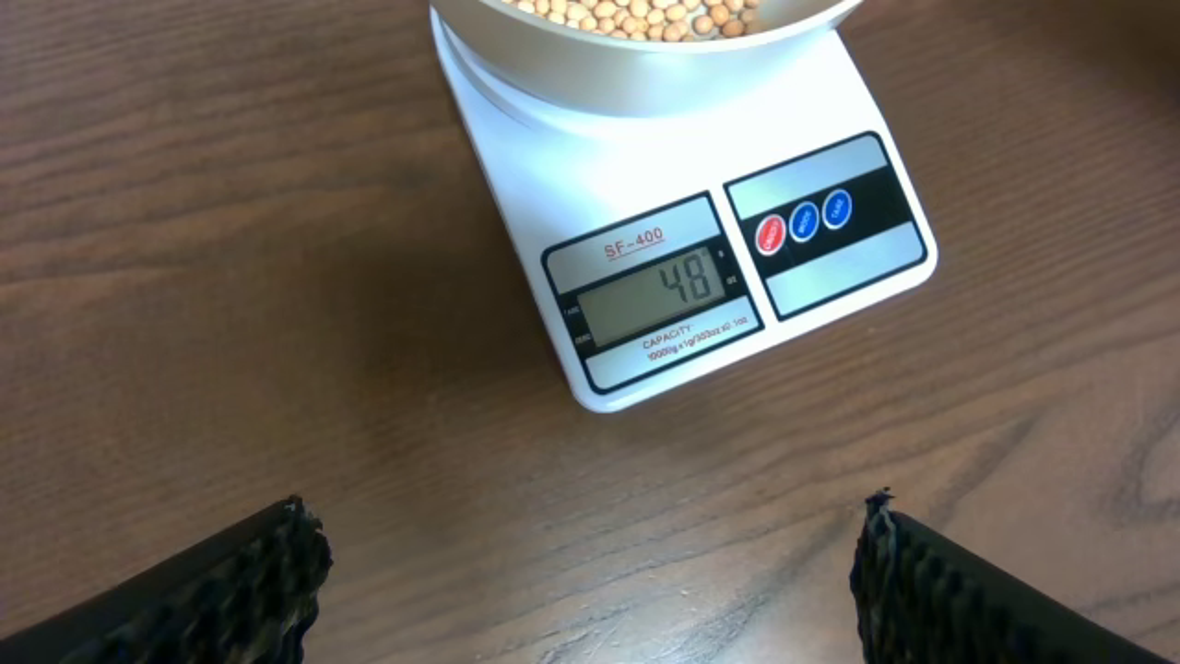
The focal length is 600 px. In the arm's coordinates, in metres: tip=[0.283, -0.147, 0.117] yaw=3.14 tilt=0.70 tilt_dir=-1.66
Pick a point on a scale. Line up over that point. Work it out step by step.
Scale: pixel (701, 260)
Spot straight below the gripper: (565, 507)
Error right in the picture ≈ 0.047 m
Error up in the picture ≈ 0.088 m
Picture right, in the arm's axes = (cos(yaw), sin(yaw)) = (cos(3.14), sin(3.14)) = (-1.000, 0.002)
Picture up, in the arm's axes = (-sin(yaw), cos(yaw)) = (-0.002, -1.000)
Move = error right × picture right + error up × picture up = 0.047 × (-1.000, 0.002) + 0.088 × (-0.002, -1.000) = (-0.047, -0.088) m
Target = tip + move = (0.283, -0.147) + (-0.047, -0.088) = (0.236, -0.235) m
Length of the move = √((-0.047)² + (-0.088)²) = 0.100 m
Already lined up (within 0.02 m)? 0.100 ≥ 0.02, so no
